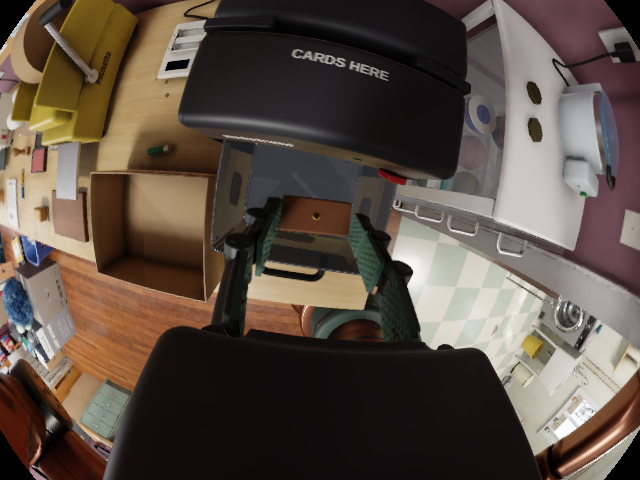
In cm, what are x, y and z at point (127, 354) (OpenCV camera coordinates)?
(-180.5, 107.4, 135.0)

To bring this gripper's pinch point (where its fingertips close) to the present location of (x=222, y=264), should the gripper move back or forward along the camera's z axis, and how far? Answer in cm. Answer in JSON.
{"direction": "forward", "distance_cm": 19.5}

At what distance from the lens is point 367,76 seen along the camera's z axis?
0.110 meters

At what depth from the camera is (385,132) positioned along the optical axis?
4.79 inches

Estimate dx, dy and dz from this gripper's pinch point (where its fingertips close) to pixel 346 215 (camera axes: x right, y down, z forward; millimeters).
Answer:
(25, -13, 21)

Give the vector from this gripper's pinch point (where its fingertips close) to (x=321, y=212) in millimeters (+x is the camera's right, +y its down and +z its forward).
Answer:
(3, -15, 18)

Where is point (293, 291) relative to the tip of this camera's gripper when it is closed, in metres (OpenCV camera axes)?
(-0.048, 0.105, 0.240)

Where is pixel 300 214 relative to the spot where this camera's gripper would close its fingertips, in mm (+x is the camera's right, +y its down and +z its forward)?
(-14, -13, 16)

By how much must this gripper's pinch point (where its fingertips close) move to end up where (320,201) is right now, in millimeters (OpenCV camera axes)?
(3, -24, 17)

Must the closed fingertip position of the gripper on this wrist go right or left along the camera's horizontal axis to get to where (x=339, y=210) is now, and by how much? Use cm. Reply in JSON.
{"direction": "right", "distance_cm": 1.9}

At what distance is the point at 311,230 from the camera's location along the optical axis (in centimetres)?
18.9

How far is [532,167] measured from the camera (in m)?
0.190

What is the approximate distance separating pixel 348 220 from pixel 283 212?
56 mm

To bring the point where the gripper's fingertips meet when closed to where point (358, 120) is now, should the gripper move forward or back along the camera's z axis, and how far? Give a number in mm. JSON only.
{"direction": "back", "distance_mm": 52}

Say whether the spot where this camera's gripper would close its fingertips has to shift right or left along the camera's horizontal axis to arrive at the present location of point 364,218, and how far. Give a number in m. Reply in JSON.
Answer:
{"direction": "right", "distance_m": 0.038}

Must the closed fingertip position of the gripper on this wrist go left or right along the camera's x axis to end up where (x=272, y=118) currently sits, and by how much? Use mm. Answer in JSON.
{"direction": "left", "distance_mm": 25}

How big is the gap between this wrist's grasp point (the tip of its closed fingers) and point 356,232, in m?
0.030

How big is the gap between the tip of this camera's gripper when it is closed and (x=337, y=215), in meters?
0.029

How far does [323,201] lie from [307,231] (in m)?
0.029

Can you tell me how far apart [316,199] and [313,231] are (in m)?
0.027
